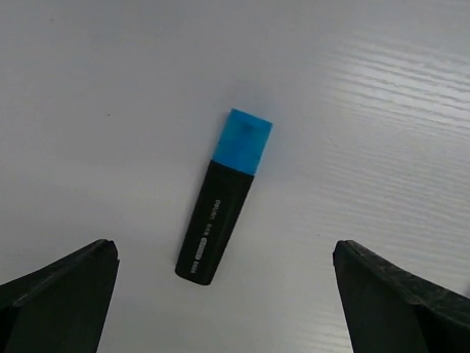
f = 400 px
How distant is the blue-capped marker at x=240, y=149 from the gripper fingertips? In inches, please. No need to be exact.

4

